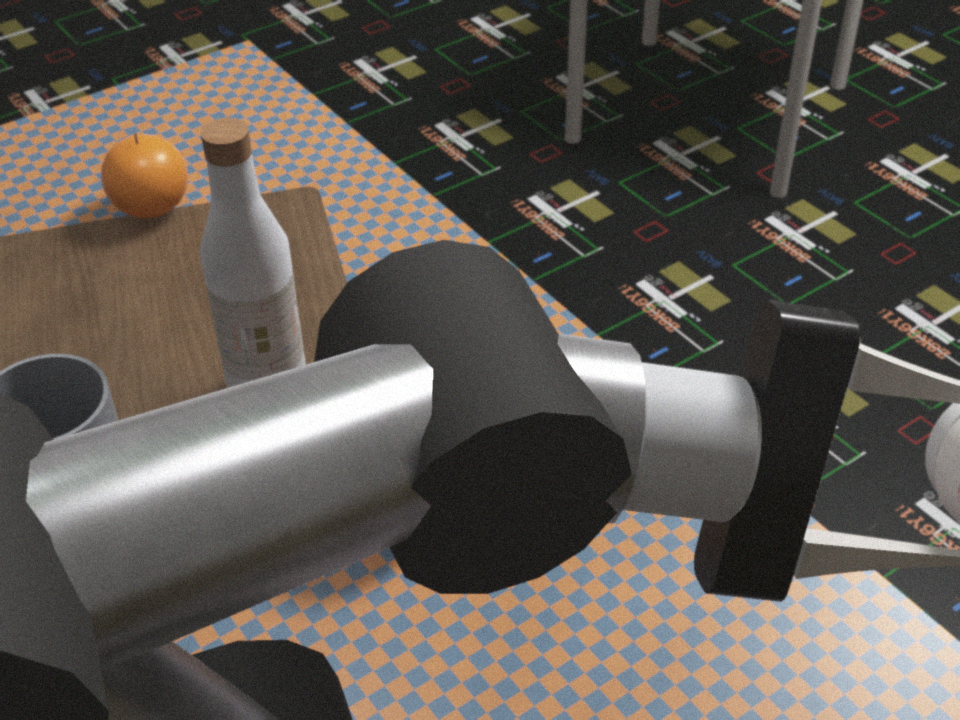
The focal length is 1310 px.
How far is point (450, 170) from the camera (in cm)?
229.1
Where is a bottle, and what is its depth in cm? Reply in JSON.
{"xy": [246, 264], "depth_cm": 86.8}
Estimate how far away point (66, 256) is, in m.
1.108
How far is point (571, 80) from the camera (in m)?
2.263
